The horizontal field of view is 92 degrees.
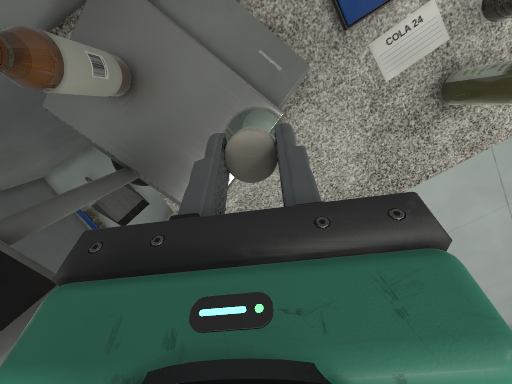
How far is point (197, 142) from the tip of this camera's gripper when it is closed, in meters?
0.26

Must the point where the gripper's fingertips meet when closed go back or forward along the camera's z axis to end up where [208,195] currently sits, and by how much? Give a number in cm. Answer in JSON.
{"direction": "back", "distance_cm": 5.0}

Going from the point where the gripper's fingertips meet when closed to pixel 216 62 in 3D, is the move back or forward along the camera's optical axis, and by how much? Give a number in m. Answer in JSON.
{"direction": "forward", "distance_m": 0.203}

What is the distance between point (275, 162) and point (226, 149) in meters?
0.03

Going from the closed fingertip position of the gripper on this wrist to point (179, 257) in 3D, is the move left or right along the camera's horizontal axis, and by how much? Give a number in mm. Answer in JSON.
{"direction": "left", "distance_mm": 19}

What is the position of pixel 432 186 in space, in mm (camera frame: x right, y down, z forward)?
(1054, -33, 1491)

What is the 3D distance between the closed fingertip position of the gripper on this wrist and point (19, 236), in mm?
259

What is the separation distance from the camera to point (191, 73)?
0.37 meters

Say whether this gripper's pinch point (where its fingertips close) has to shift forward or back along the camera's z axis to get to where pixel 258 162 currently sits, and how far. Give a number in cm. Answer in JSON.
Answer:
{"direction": "back", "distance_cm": 1.8}

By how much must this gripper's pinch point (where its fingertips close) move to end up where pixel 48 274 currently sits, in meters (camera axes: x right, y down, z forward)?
(-0.184, 0.106, 0.063)

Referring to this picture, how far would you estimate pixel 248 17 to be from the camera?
1.299ft

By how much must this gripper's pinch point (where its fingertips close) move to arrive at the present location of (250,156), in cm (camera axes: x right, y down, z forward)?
(-0.1, 1.2, -1.9)

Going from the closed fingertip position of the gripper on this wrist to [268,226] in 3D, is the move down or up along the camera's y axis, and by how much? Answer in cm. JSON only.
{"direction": "down", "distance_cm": 4.3}

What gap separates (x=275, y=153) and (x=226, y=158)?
28 mm

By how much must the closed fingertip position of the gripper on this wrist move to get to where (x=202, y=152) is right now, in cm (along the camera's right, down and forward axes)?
(-8.5, -3.2, 24.6)

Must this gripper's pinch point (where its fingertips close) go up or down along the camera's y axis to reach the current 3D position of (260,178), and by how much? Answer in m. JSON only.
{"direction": "down", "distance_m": 0.024}

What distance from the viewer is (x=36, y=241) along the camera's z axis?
48.82 inches

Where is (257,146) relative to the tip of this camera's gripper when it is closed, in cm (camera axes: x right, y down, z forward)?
(0.3, 0.7, -2.1)

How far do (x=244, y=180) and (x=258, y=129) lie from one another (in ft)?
0.10

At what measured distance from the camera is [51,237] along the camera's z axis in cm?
131.8
